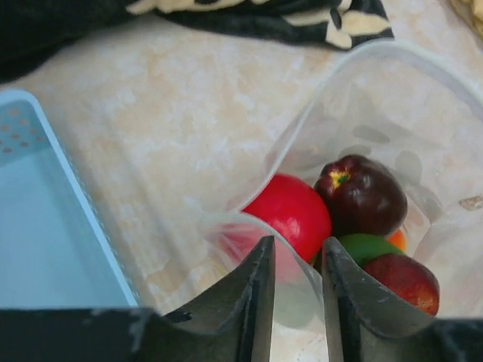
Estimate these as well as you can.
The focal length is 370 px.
**Question:** For alignment with the food @ (403, 275), is a rightward move of the end effector required?
**Answer:** yes

**Question:** How far must I push the gripper forward so the fingertips line up with the food @ (403, 275), in mm?
**Answer:** approximately 19mm

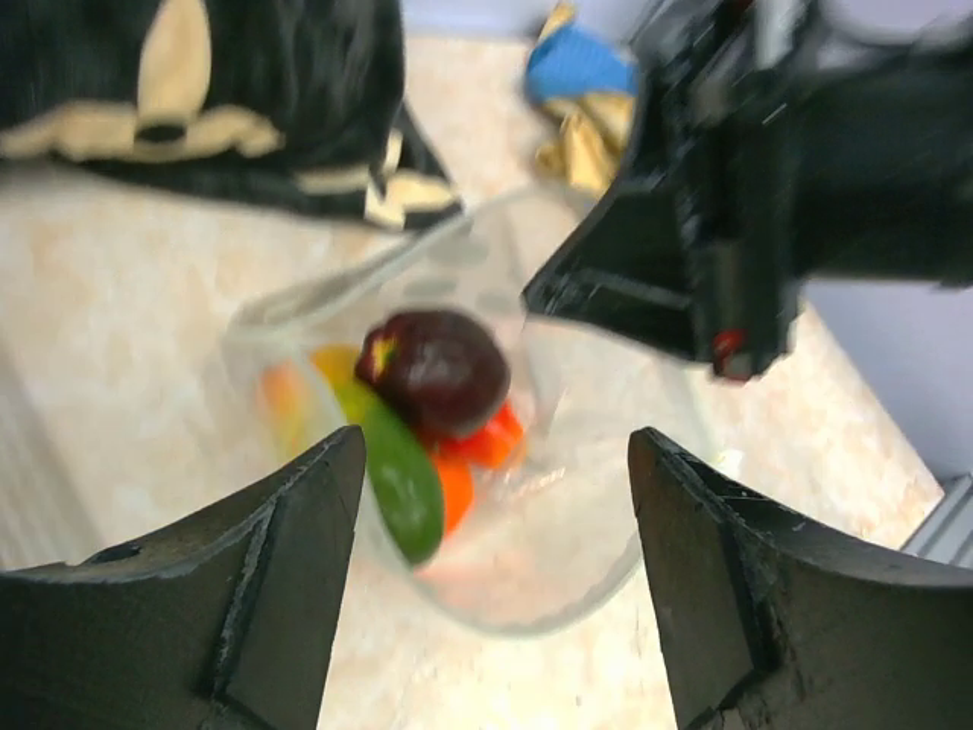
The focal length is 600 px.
**Question:** For alignment with the food @ (434, 364), is a rightward move of the end effector required?
**Answer:** no

**Question:** How far must I push the gripper forward so the fingertips line up with the food @ (434, 364), in mm?
**Answer:** approximately 107mm

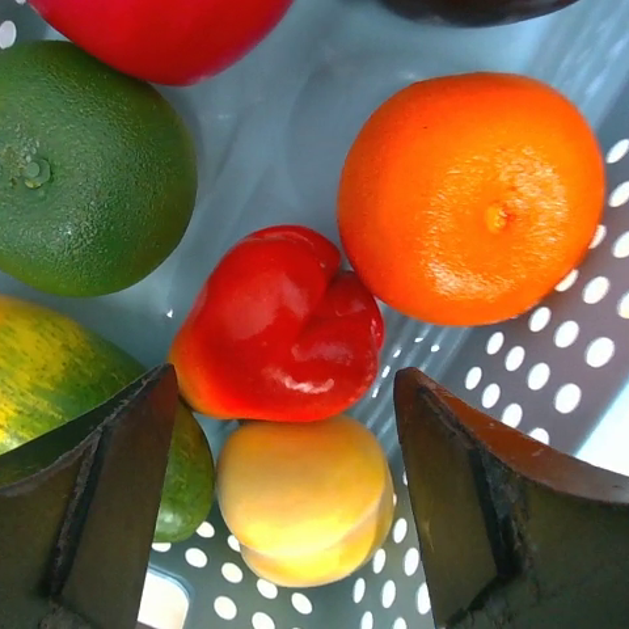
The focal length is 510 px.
**Question:** For alignment with the basket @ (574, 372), is a rightward move of the end effector required?
**Answer:** yes

